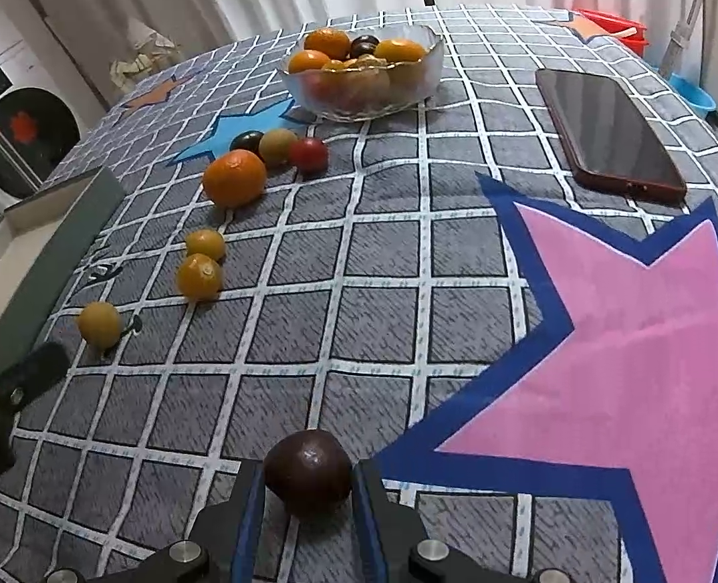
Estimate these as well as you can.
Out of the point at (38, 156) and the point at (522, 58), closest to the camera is the point at (522, 58).
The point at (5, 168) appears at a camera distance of 100.6 centimetres.
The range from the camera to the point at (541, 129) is 24.2 centimetres.
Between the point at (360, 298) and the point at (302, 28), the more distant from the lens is the point at (302, 28).
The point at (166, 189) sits 29.3 centimetres from the camera.
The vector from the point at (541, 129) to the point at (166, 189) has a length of 27.6 centimetres.
